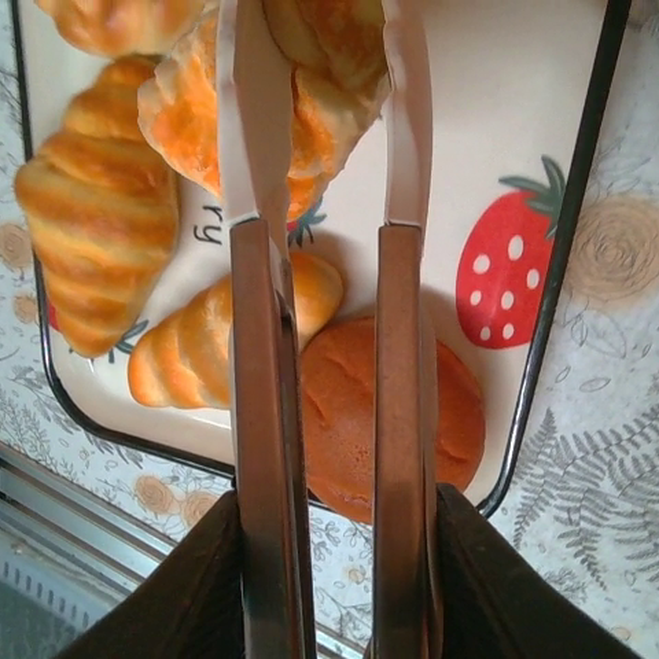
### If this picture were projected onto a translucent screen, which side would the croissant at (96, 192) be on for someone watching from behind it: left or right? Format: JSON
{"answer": "right"}

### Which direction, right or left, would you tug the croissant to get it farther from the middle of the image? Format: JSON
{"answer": "left"}

